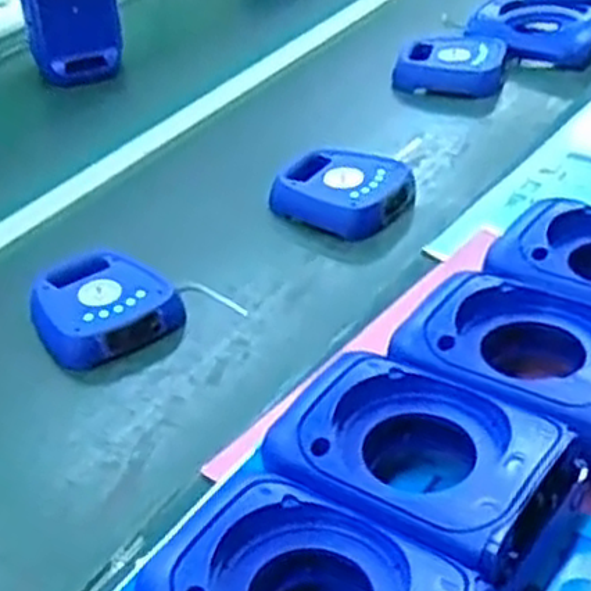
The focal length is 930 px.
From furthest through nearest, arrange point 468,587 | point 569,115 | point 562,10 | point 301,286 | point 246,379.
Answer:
1. point 562,10
2. point 569,115
3. point 301,286
4. point 246,379
5. point 468,587

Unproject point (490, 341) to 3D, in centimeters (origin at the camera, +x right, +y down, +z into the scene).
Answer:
(19.2, 4.8, 96.0)

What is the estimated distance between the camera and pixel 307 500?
0.729m

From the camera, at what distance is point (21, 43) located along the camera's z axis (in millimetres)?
1691

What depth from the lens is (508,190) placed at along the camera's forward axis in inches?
49.30

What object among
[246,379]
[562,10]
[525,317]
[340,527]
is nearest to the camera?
[340,527]

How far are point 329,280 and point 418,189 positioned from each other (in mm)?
210

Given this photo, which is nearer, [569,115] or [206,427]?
[206,427]

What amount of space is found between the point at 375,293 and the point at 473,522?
1.378ft

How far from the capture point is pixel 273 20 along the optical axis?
1985 millimetres

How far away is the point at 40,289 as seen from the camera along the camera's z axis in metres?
1.075

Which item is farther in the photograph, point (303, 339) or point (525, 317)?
point (303, 339)

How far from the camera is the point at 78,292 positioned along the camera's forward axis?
1072mm

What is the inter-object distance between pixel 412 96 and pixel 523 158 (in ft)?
0.714

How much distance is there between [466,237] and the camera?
45.46 inches

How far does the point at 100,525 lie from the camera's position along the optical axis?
0.837 metres

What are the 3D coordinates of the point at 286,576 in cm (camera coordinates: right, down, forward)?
(-0.7, 22.5, 73.8)

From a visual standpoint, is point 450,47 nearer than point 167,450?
No

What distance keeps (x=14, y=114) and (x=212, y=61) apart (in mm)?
444

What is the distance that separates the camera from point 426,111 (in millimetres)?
1439

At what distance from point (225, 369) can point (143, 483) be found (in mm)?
175

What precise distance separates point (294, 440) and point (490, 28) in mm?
989

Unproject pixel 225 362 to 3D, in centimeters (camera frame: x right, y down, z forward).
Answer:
(-7.7, 7.4, 101.9)
